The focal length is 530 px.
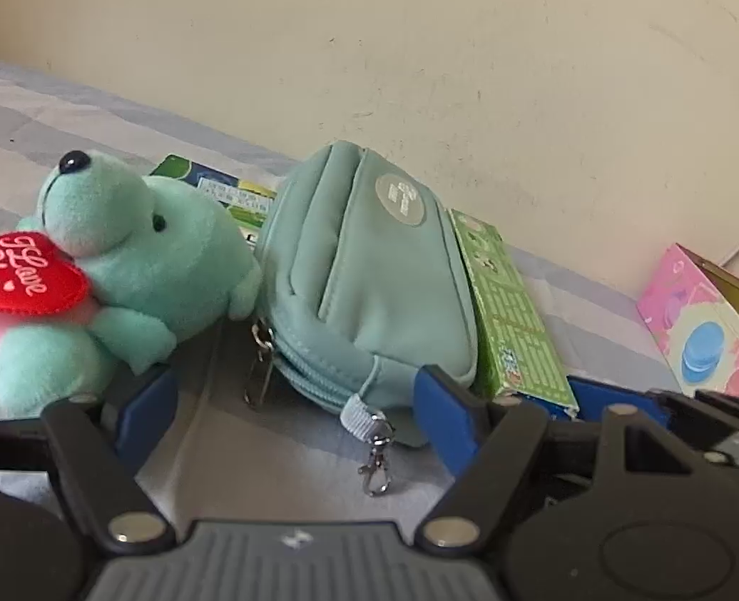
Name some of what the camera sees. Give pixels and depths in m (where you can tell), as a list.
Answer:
- blue-green flat pack (222, 191)
- teal pencil pouch (368, 277): 0.201 m
- green toothpaste box (511, 312): 0.265 m
- teal teddy bear (93, 277): 0.136 m
- pink tin (735, 334): 0.304 m

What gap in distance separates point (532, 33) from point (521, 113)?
69mm

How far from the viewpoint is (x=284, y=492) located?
0.17m

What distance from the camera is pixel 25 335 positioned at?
11.7 cm

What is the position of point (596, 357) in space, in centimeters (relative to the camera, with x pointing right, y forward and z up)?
(15.4, 33.5, -4.1)

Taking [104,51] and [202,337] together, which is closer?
[202,337]

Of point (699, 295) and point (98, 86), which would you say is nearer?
point (699, 295)

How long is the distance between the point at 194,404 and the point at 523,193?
1.190ft

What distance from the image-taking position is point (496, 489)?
2.88 inches

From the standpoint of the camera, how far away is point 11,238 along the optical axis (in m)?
0.14

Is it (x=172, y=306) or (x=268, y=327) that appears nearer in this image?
(x=172, y=306)

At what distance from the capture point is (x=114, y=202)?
0.436ft

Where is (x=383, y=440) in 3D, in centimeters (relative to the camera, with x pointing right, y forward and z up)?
(0.5, 17.3, -4.6)

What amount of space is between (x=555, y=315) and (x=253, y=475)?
0.874 ft

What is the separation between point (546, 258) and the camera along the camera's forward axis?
46.5 cm

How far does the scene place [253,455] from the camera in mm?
172

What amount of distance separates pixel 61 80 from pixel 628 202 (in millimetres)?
537

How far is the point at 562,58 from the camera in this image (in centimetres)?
38.8
